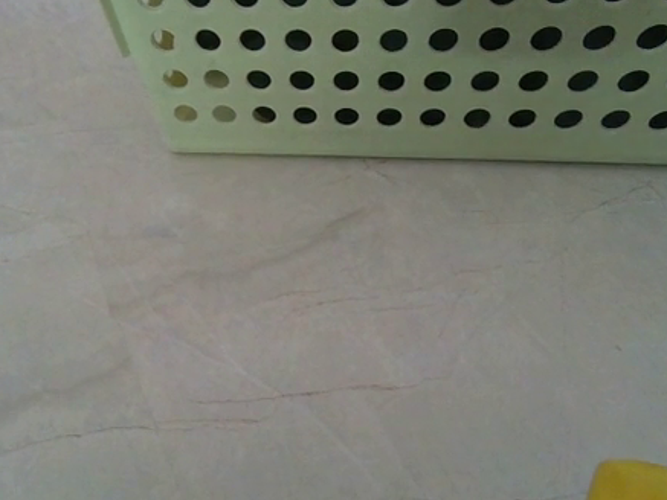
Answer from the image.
The range from the camera to the basket at 452,57 is 7.4 in.
The Euclidean distance from the spot at 306,426 to the spot at 396,477 measures 1.1 in.
Of the pair the spot at 20,72 and the spot at 306,426, the one farther out is the spot at 20,72.
Straight-line distance, the basket at 452,57 to the spot at 402,439: 4.5 in.
The estimated depth of the spot at 415,86 from the camera is 7.8 in.
